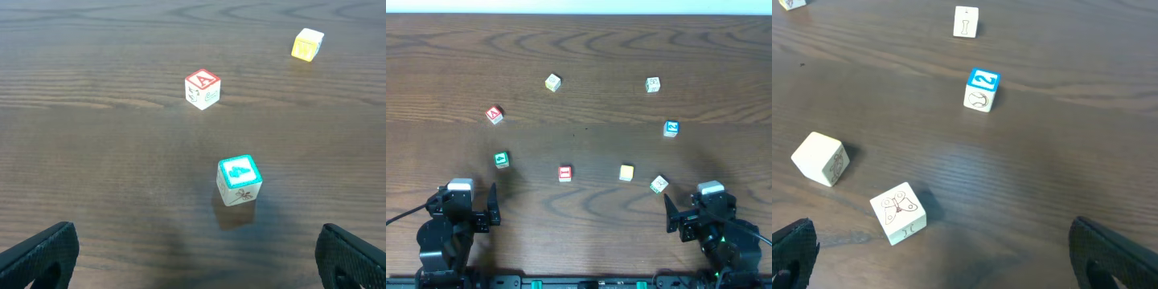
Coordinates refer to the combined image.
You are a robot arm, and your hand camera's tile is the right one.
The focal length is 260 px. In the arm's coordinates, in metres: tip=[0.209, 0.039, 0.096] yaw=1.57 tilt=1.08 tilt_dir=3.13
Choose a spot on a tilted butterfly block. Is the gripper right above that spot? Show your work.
Tilted butterfly block: at (898, 212)
Going straight down, the gripper lands at: (936, 287)
Error right in the image ≈ -0.027 m
Error up in the image ≈ 0.043 m
Image right, in the arm's axes = (cos(yaw), sin(yaw)) = (cos(1.57), sin(1.57)) = (0.001, 1.000)
Image up, in the arm's axes = (-sin(yaw), cos(yaw)) = (-1.000, 0.001)
Move = error right × image right + error up × image up = -0.027 × (0.001, 1.000) + 0.043 × (-1.000, 0.001) = (-0.043, -0.027) m
New position = tip + move = (0.209, 0.039) + (-0.043, -0.027) = (0.166, 0.012) m
Distance to move = √((-0.043)² + (-0.027)²) = 0.051 m
Lined up (within 0.02 m)? 0.051 ≥ 0.02, so no
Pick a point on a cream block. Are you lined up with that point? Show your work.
Cream block: at (821, 157)
Going straight down, the gripper lands at: (936, 287)
Error right in the image ≈ -0.090 m
Error up in the image ≈ 0.084 m
Image right, in the arm's axes = (cos(yaw), sin(yaw)) = (cos(1.57), sin(1.57)) = (0.001, 1.000)
Image up, in the arm's axes = (-sin(yaw), cos(yaw)) = (-1.000, 0.001)
Move = error right × image right + error up × image up = -0.090 × (0.001, 1.000) + 0.084 × (-1.000, 0.001) = (-0.084, -0.090) m
New position = tip + move = (0.209, 0.039) + (-0.084, -0.090) = (0.125, -0.051) m
Distance to move = √((-0.084)² + (-0.090)²) = 0.123 m
Lined up (within 0.02 m)? 0.123 ≥ 0.02, so no
